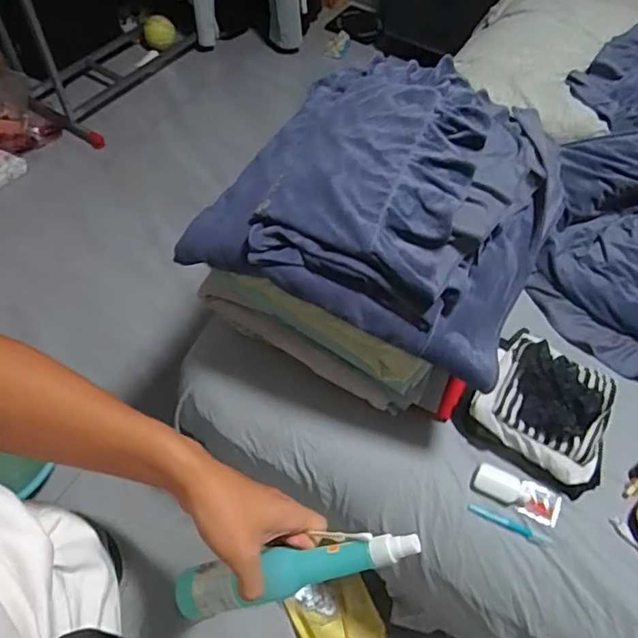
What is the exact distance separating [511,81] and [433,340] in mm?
922

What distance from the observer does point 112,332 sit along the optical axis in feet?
5.61

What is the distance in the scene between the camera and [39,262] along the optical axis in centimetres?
178.9

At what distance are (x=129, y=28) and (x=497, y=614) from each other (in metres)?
2.59

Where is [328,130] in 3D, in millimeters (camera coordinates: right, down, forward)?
(17, -329, 934)

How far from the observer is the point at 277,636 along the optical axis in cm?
125.4

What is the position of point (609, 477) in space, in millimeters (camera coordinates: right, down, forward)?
(532, 291, 982)

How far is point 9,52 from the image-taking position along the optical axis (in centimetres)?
197.5

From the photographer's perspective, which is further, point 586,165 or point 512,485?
point 586,165

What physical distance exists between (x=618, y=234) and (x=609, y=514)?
660 mm

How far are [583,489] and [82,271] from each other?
1.58 m

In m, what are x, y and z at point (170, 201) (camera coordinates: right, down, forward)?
(-0.601, -0.477, 2.172)

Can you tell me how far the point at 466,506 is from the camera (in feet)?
3.09

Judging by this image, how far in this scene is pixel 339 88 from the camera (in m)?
1.06

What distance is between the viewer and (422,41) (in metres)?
2.33

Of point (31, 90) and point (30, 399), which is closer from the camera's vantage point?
point (30, 399)

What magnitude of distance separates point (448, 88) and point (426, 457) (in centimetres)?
66.5

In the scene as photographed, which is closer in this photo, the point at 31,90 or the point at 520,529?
the point at 520,529

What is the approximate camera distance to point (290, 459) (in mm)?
1018

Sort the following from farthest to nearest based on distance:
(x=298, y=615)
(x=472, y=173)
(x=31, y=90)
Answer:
(x=31, y=90) > (x=298, y=615) > (x=472, y=173)

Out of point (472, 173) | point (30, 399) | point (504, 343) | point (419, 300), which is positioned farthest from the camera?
point (504, 343)

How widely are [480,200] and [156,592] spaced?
71.7cm

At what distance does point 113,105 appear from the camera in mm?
2155
